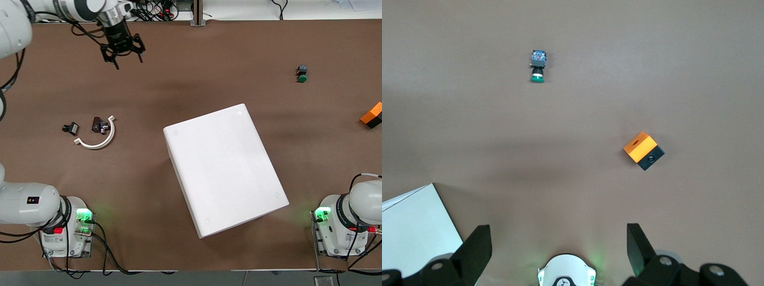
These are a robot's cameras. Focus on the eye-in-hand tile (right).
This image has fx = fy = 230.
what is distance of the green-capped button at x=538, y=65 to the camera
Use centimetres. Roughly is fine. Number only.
61

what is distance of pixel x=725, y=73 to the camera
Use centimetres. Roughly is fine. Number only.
63

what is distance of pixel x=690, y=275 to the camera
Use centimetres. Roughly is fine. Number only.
10

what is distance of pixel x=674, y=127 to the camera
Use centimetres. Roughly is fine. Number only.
66

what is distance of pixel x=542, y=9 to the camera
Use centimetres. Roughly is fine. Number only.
60

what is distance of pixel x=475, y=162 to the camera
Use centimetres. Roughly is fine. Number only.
69

